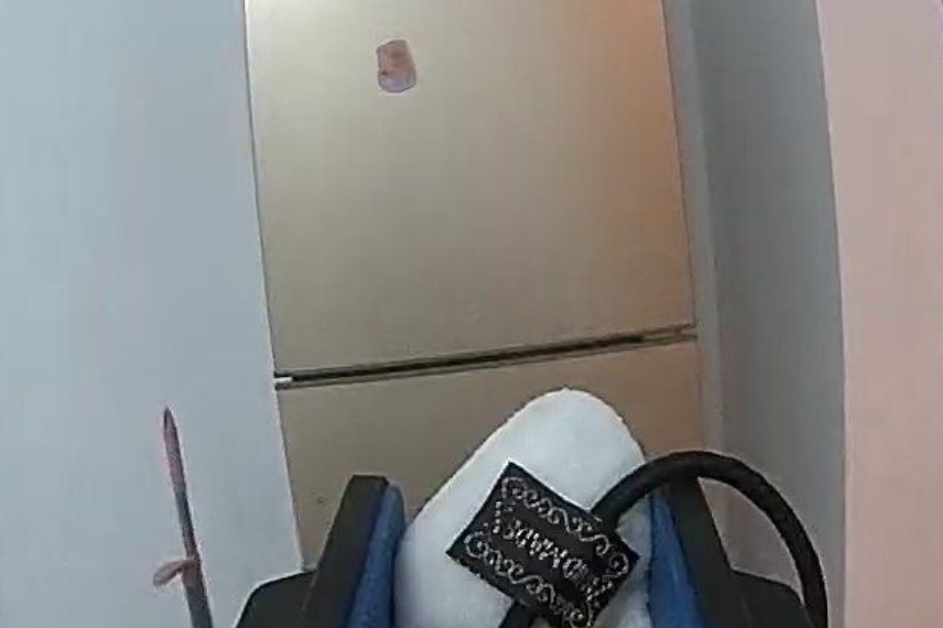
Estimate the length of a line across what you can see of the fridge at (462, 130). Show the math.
Actual span ≈ 51.5 cm
Opposite edges: (254, 150), (673, 111)
Span in pixels = √((673 − 254)² + (150 − 111)²) = 421 px
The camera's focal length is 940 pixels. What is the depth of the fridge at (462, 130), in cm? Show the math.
Depth = focal length × actual span ÷ span in pixels = 940 × 51.5 ÷ 421 = 115.0 cm
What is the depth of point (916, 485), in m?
1.330
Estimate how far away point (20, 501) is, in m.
1.474
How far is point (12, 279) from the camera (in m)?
1.467
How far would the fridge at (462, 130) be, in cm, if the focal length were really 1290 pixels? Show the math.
Depth = focal length × actual span ÷ span in pixels = 1290 × 51.5 ÷ 421 = 157.8 cm
